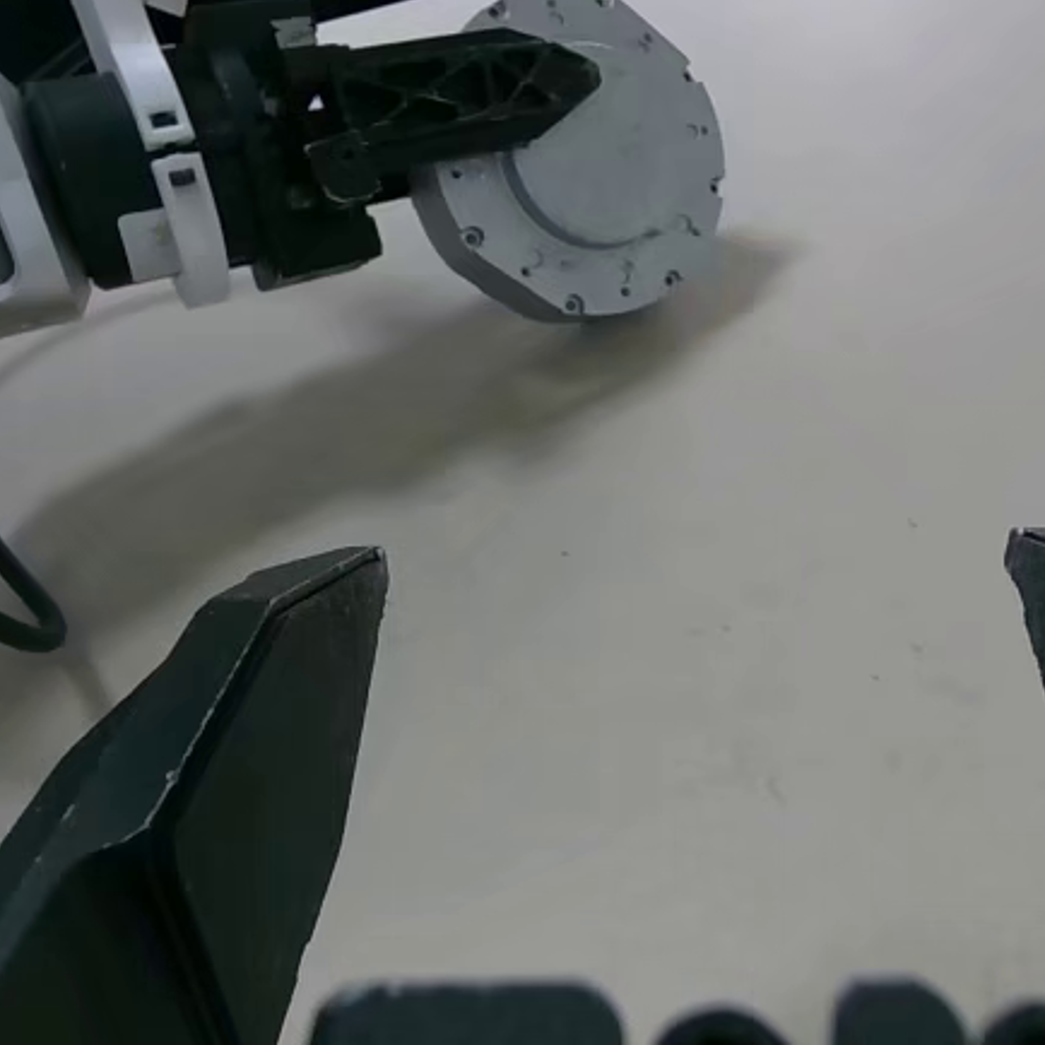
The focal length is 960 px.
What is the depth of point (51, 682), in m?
0.220
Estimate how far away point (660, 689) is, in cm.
19.6
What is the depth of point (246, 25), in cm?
21.8
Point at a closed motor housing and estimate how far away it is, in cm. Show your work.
Pixel: (579, 150)
Edges: (528, 316), (632, 8)
Size in the image = √((632 − 528)² + (316 − 8)²) = 325 px
True size ≈ 9.6 cm
Distance = focal length × true size ÷ size in the image = 960 × 9.6 ÷ 325 = 28.4 cm
